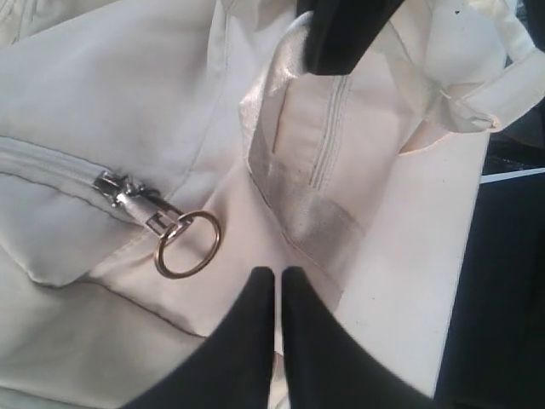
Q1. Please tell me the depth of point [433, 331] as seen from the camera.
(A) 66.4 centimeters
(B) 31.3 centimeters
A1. B

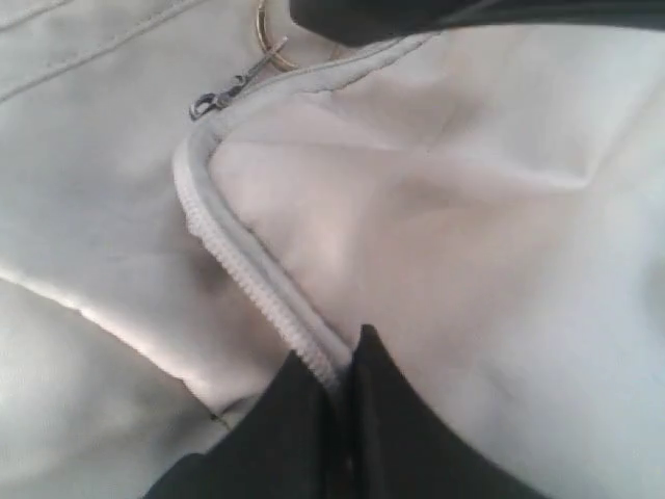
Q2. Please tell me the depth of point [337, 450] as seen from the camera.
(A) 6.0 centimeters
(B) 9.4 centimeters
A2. B

